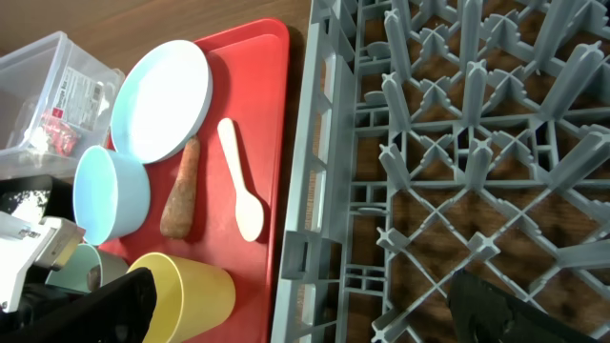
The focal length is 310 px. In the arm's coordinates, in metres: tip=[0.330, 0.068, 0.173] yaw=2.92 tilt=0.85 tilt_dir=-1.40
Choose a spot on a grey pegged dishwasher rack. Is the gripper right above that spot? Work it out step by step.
Grey pegged dishwasher rack: pixel (430, 143)
Spot straight below the gripper: (387, 281)
Gap right in the picture ~ 0.044 m
Gap up in the picture ~ 0.108 m
Picture right, in the arm's axes = (cos(yaw), sin(yaw)) = (cos(2.92), sin(2.92)) = (-0.976, 0.220)
Picture up, in the arm's axes = (-sin(yaw), cos(yaw)) = (-0.220, -0.976)
Move = gap right * picture right + gap up * picture up = 0.044 * (-0.976, 0.220) + 0.108 * (-0.220, -0.976) = (-0.067, -0.096) m
New position = tip + move = (0.330, 0.068) + (-0.067, -0.096) = (0.263, -0.028) m
Length of the move = sqrt((-0.067)**2 + (-0.096)**2) = 0.117 m
Lined up (within 0.02 m)? 0.117 >= 0.02, so no
